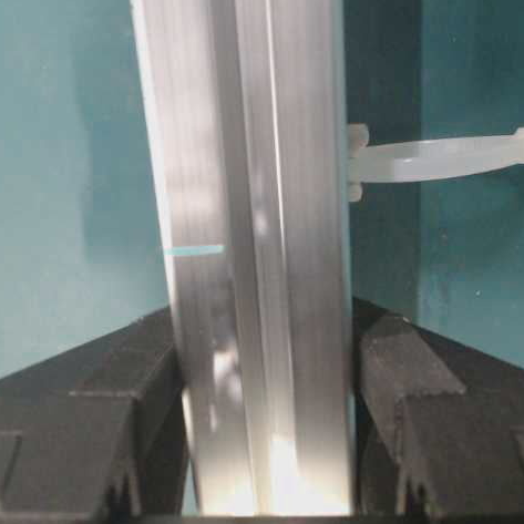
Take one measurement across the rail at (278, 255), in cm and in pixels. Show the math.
True size ≈ 3.0 cm
Edges: (164, 259), (347, 253)
Apparent size = √((347 − 164)² + (259 − 253)²) = 183 px
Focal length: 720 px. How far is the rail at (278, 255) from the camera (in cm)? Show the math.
Depth = focal length × true size ÷ apparent size = 720 × 3.0 ÷ 183 = 11.8 cm
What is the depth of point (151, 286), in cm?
18.3
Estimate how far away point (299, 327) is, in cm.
12.0
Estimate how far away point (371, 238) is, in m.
0.178
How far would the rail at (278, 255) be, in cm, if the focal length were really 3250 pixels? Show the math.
Depth = focal length × true size ÷ apparent size = 3250 × 3.0 ÷ 183 = 53.3 cm
